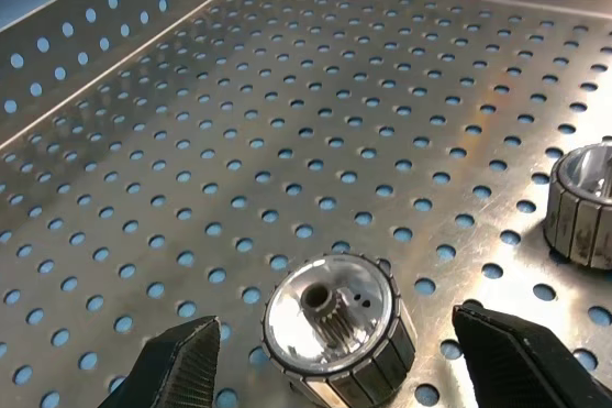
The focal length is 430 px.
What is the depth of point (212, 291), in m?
0.151
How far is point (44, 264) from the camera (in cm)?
17.3
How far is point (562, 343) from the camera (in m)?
0.077
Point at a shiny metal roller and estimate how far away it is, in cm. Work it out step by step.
Position in the image: (596, 224)
Endpoints: (596, 144), (596, 267)
Apparent span = 267 − 144 = 123 px
Physical span ≈ 3.6 cm
Depth = focal length × physical span ÷ apparent span = 430 × 3.6 ÷ 123 = 12.6 cm
